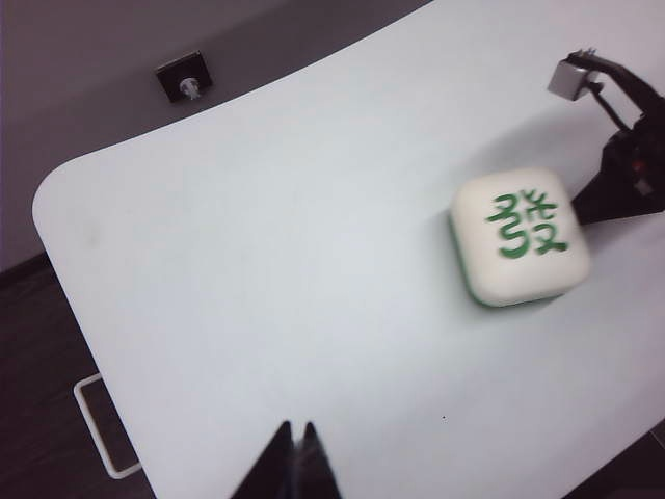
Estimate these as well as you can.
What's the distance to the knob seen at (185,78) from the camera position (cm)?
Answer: roughly 85.4 cm
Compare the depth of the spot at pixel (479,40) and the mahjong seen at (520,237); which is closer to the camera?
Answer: the mahjong seen at (520,237)
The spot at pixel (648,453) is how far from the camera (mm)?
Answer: roughly 791 mm
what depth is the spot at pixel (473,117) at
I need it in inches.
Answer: roughly 18.1 in
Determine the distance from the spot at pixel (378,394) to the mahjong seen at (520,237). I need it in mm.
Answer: roughly 162 mm
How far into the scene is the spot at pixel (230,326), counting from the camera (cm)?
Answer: roughly 38.9 cm
